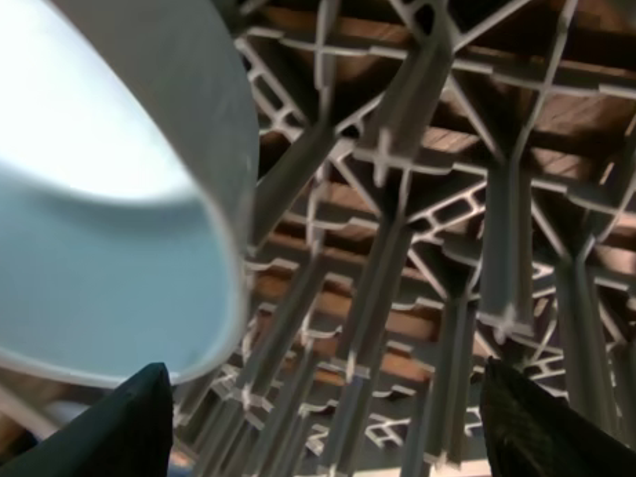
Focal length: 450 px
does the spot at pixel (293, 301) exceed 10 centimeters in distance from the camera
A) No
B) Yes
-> B) Yes
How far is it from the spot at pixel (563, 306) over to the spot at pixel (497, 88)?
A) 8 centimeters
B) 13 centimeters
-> A) 8 centimeters
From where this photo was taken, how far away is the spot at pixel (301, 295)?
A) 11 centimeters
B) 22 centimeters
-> B) 22 centimeters
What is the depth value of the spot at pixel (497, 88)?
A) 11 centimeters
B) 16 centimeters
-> B) 16 centimeters
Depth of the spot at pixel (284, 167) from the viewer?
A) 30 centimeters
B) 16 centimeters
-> B) 16 centimeters
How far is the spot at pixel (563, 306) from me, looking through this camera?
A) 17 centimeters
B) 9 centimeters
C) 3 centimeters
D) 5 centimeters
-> A) 17 centimeters
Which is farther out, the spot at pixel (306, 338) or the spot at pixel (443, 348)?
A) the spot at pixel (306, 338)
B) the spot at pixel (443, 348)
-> A) the spot at pixel (306, 338)
